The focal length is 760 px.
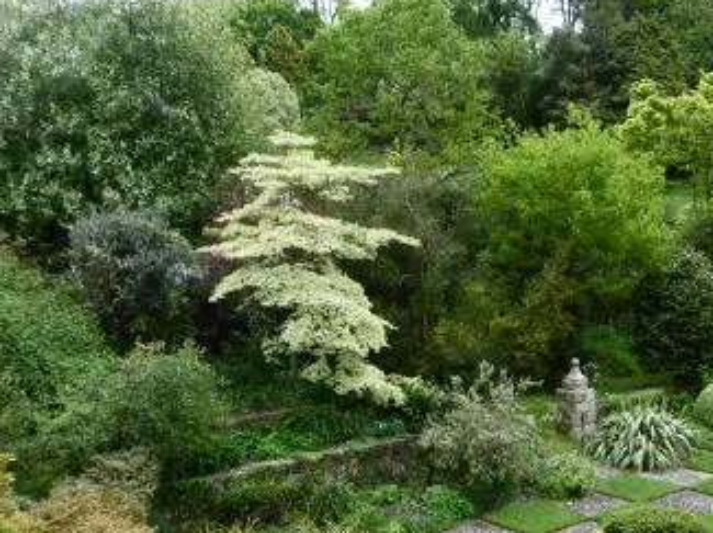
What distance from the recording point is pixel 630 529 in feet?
33.6

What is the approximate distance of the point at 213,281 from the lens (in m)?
15.1

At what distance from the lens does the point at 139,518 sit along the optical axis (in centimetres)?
991

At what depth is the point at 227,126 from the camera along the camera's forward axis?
58.6 feet

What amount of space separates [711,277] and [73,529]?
15.9m

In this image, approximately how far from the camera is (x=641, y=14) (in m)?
39.6

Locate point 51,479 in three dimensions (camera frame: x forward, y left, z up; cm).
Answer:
(1009, 412, -289)

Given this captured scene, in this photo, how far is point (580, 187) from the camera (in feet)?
59.0

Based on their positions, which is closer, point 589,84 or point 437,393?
point 437,393

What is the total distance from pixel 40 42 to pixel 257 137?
4.93 metres

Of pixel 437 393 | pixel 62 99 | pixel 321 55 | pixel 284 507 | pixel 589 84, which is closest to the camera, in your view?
pixel 284 507

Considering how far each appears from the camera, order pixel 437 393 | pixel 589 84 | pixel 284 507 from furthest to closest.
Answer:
1. pixel 589 84
2. pixel 437 393
3. pixel 284 507

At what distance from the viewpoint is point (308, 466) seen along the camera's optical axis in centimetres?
1258

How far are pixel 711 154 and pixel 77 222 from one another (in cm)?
2146

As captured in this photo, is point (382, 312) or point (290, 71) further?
point (290, 71)

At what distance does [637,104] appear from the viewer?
91.5ft

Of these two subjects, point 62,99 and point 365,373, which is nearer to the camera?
point 365,373

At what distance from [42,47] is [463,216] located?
33.1 feet

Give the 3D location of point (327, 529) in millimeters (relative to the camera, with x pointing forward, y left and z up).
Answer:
(11569, 447, -4156)

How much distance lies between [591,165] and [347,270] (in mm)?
6415

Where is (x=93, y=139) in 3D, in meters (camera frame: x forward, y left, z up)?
(16.40, 5.52, 2.62)

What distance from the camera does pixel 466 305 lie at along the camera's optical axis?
1723cm

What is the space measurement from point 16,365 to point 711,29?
1429 inches
